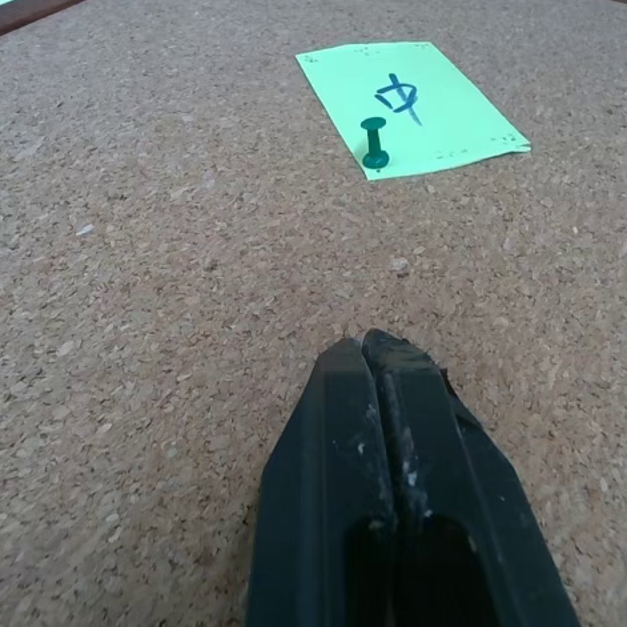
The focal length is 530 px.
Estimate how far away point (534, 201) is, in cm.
14.0
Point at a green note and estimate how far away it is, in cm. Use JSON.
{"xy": [442, 127], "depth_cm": 16.2}
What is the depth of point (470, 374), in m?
0.11
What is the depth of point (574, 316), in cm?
11.6
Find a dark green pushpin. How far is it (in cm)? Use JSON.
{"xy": [377, 157], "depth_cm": 14.9}
